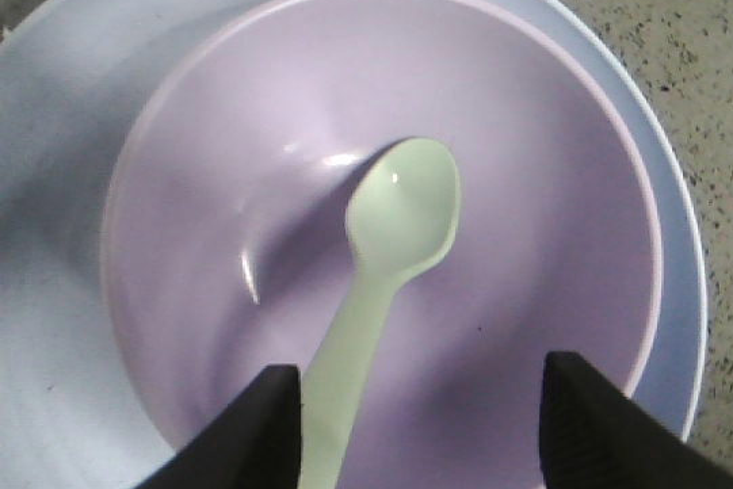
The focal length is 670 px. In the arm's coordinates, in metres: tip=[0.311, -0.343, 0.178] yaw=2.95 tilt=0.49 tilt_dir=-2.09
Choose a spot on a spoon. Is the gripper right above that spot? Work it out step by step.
Spoon: at (404, 205)
Going straight down, the gripper lands at: (382, 370)
Gap right in the image ≈ 0.010 m
Gap up in the image ≈ 0.046 m
Image right, in the arm's axes = (cos(yaw), sin(yaw)) = (cos(2.95), sin(2.95)) = (-0.982, 0.190)
Image up, in the arm's axes = (-sin(yaw), cos(yaw)) = (-0.190, -0.982)
Move = gap right × image right + gap up × image up = 0.010 × (-0.982, 0.190) + 0.046 × (-0.190, -0.982) = (-0.019, -0.043) m
New position = tip + move = (0.311, -0.343) + (-0.019, -0.043) = (0.292, -0.386) m
Length of the move = √((-0.019)² + (-0.043)²) = 0.047 m
Lined up (within 0.02 m)? 0.047 ≥ 0.02, so no
